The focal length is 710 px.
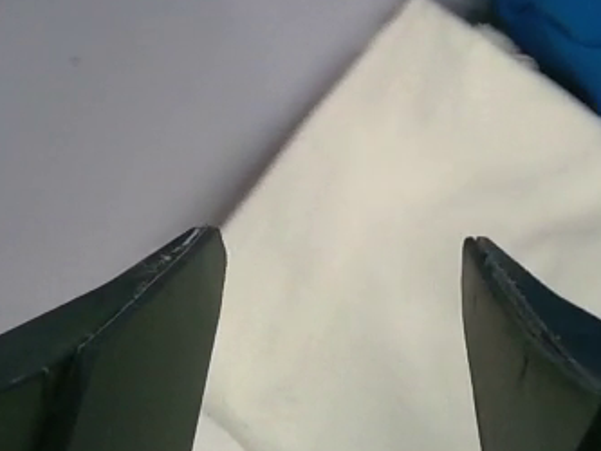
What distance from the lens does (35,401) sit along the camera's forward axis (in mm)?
72

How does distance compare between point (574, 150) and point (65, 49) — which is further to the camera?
point (574, 150)

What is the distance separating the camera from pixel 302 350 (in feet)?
1.12

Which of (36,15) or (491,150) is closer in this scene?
(36,15)

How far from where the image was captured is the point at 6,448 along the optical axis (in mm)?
67

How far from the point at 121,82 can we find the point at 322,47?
0.362 feet

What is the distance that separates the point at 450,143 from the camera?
0.34 meters

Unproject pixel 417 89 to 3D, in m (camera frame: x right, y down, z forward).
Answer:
(0.060, -0.069, 0.355)

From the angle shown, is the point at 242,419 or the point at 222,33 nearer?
the point at 222,33

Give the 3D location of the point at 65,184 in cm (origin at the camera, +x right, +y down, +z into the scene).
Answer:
(-8.9, -1.6, 27.9)

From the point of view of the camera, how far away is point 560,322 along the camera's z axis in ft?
0.31

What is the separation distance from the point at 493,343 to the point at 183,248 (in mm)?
58

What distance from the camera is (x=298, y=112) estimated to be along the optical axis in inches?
14.31

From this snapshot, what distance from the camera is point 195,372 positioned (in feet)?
0.44

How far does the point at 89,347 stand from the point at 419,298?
0.25 metres

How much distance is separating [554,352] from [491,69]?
0.28 m

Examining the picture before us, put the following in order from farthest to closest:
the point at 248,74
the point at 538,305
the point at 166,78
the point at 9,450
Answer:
1. the point at 248,74
2. the point at 166,78
3. the point at 538,305
4. the point at 9,450

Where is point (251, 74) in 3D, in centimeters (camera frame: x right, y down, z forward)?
(-2.1, -6.6, 31.0)

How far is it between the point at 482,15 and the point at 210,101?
0.625ft

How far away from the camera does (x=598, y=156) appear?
1.023 ft

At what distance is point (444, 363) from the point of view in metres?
0.32

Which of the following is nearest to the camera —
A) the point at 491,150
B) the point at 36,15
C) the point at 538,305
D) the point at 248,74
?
the point at 538,305

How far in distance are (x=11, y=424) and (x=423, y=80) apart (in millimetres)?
315
